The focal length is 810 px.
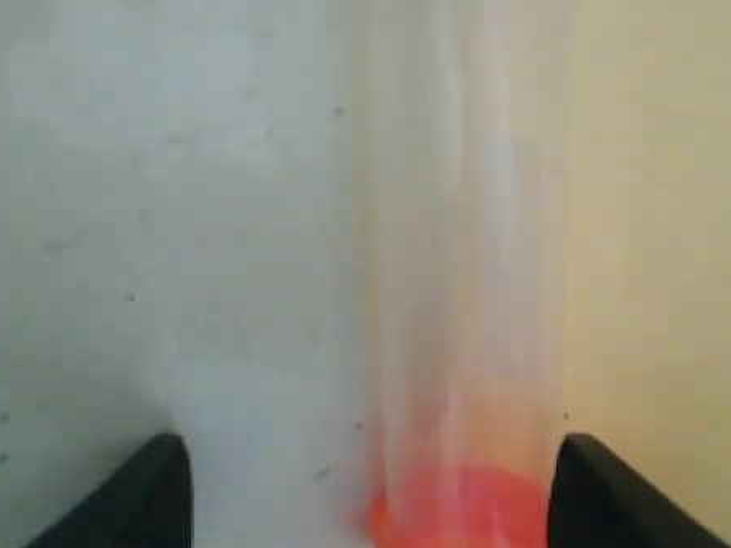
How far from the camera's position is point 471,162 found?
0.397 ft

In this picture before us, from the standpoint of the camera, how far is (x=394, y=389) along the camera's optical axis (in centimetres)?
13.0

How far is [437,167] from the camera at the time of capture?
0.394 ft

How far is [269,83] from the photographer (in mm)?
108

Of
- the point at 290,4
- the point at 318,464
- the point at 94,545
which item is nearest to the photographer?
the point at 94,545

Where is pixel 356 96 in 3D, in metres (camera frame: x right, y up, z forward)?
(-0.001, 0.025, 0.113)

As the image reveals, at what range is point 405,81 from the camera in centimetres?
11.5

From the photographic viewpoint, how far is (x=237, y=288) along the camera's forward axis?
0.12 metres

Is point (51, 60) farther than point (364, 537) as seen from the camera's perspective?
No

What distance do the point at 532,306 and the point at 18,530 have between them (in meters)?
0.08

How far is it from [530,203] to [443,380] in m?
0.03

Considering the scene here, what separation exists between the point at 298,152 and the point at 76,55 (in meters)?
0.03

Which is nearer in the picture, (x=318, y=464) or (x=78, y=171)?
(x=78, y=171)

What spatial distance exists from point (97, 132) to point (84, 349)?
0.03 m

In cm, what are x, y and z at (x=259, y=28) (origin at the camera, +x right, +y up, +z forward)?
(-1.4, 3.1, 10.5)

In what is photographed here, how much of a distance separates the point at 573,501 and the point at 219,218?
6.1cm

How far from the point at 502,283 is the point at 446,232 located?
1.3 cm

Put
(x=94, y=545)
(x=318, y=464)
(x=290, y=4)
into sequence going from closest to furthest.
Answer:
(x=94, y=545)
(x=290, y=4)
(x=318, y=464)

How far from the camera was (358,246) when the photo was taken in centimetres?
12.1

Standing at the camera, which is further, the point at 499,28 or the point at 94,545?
the point at 499,28

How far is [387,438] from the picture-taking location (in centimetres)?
13.2

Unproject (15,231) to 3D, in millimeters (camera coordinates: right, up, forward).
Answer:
(-43, 5, 101)

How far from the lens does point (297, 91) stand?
0.359 feet
